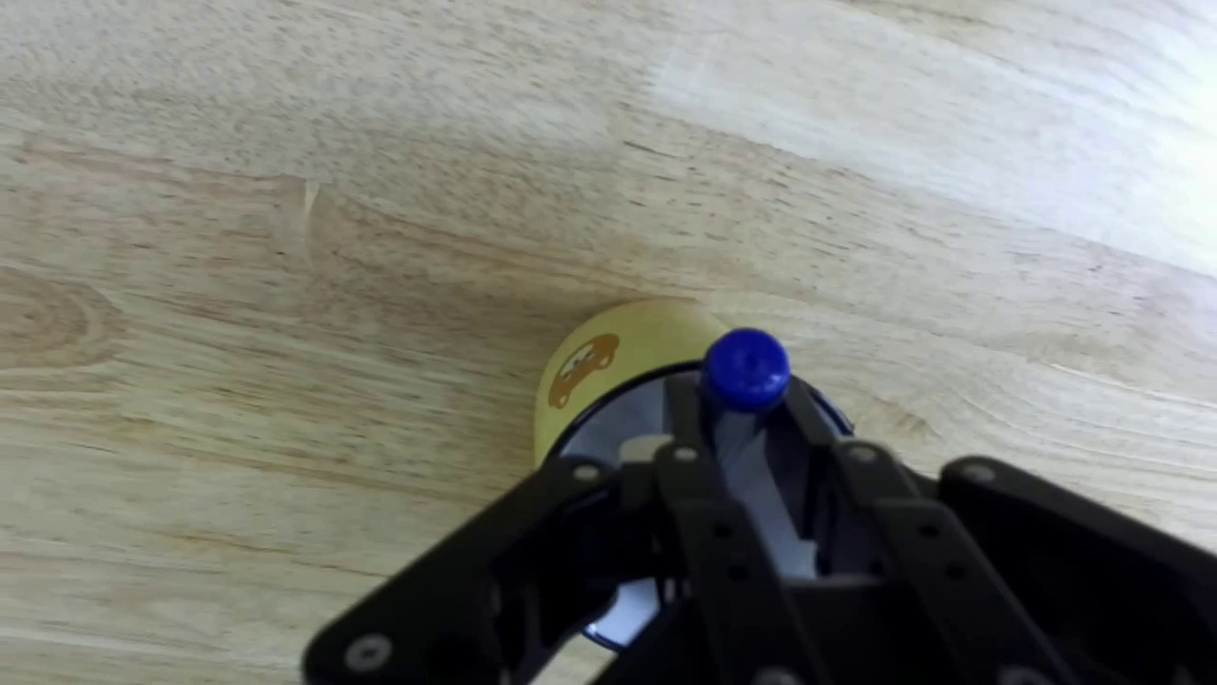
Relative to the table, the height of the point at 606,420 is 8.6 cm.
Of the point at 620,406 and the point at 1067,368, the point at 1067,368 is lower.
